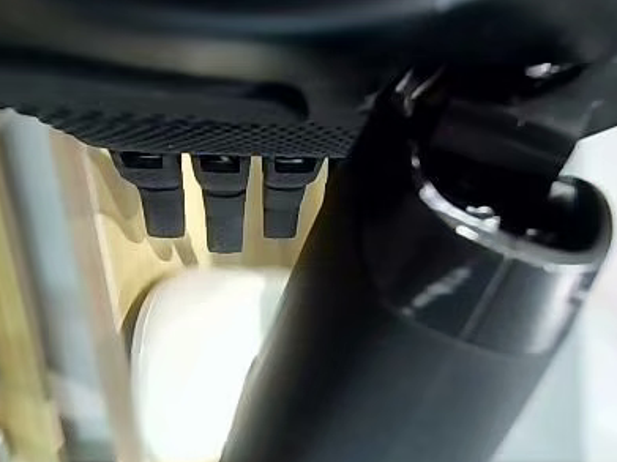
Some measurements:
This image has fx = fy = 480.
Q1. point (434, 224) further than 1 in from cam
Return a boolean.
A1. True

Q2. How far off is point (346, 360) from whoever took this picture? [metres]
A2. 0.057 m.

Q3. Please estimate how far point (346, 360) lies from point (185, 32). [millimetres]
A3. 41 mm.

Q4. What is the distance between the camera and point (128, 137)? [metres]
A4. 0.079 m.

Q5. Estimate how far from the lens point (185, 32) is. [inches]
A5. 1.9 in.

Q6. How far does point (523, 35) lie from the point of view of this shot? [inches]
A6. 2.0 in.

